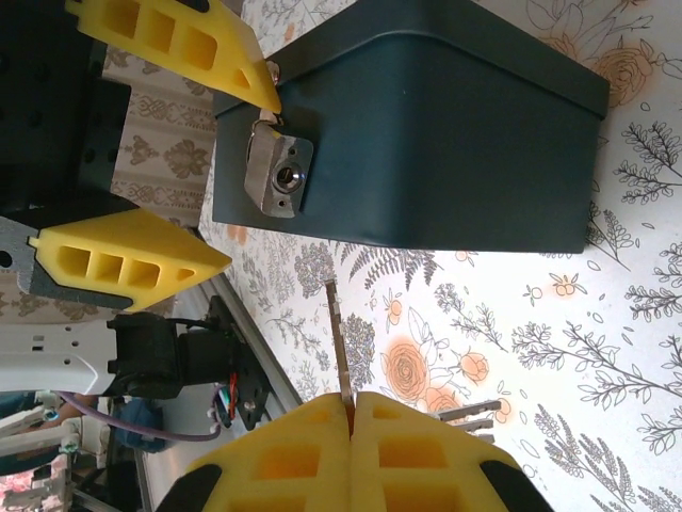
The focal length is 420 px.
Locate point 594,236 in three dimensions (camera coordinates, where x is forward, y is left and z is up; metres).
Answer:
(0.190, -0.115, 0.009)

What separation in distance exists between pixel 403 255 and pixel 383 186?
0.569 feet

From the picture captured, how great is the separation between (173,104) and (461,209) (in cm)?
65.3

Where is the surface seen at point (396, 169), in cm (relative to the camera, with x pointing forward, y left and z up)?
(12.1, -1.5, 2.5)

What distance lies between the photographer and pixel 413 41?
11.6cm

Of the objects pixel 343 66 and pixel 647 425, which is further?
pixel 647 425

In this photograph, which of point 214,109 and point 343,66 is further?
point 214,109

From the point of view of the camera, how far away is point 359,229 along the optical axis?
0.13 metres

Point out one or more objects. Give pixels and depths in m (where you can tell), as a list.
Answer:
- key (337, 341)
- dark-blue box (426, 128): 0.121 m
- padlock (279, 177): 0.149 m

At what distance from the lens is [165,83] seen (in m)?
0.64

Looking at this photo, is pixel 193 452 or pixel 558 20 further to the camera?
pixel 193 452

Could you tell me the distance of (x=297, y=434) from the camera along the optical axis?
7.2 cm

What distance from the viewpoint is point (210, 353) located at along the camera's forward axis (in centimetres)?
49.0

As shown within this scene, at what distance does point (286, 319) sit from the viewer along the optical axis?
42.7 cm

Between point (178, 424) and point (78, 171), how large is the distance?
0.67 metres

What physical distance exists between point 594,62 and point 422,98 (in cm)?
12.8

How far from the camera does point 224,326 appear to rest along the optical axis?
21.47 inches

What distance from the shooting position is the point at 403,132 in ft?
0.39
